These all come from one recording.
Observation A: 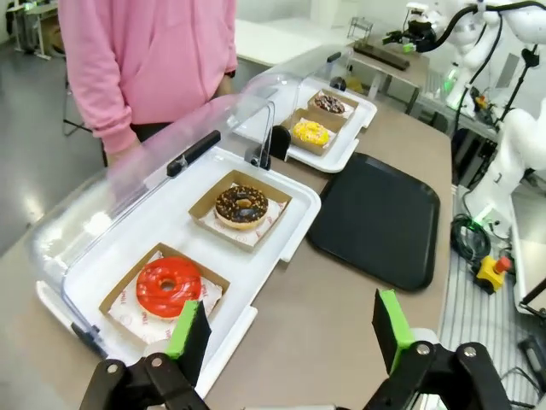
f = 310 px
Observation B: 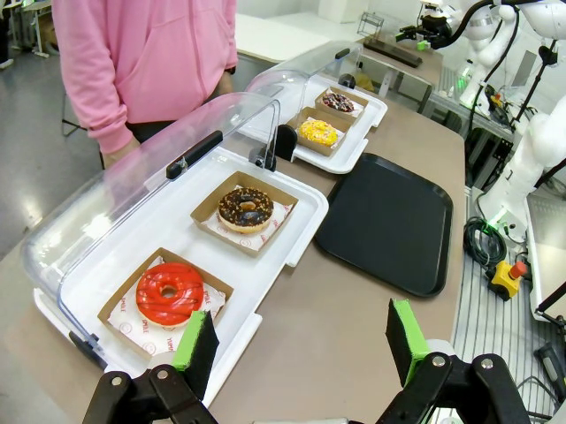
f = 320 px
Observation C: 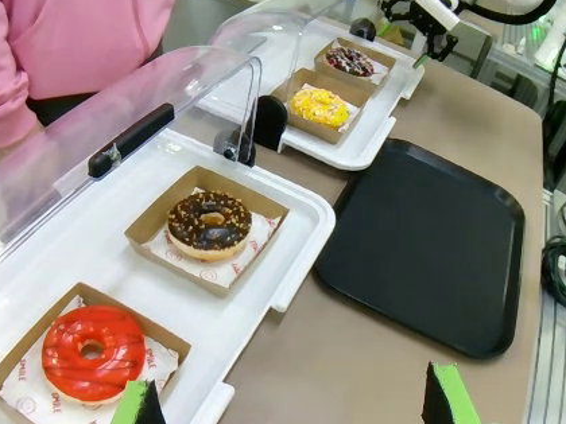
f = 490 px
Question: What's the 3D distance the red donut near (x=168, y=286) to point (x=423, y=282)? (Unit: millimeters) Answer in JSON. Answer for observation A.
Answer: {"result_mm": 446}

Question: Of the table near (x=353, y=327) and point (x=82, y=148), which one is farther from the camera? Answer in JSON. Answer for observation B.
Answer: {"result": "point (x=82, y=148)"}

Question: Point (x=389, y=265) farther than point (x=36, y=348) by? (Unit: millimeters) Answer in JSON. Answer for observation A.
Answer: {"result_mm": 223}

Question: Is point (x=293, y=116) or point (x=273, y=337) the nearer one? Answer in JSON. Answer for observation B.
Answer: {"result": "point (x=273, y=337)"}

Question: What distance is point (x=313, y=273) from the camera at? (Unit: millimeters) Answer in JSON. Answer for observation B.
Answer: {"result_mm": 507}

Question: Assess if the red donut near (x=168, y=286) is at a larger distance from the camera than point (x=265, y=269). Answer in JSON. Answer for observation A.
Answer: {"result": false}

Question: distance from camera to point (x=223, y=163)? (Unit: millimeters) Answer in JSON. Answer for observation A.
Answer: {"result_mm": 644}

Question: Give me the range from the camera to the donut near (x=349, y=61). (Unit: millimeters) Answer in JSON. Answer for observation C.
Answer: {"result_mm": 884}

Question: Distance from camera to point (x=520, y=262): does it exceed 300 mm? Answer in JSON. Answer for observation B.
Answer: {"result": true}

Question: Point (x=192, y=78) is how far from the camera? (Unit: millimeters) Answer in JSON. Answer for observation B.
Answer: {"result_mm": 644}

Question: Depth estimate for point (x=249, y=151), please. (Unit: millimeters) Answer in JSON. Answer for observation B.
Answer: {"result_mm": 634}

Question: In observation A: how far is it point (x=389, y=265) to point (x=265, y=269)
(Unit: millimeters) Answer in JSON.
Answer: {"result_mm": 237}

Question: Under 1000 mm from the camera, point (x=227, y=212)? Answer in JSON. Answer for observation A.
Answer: {"result": true}

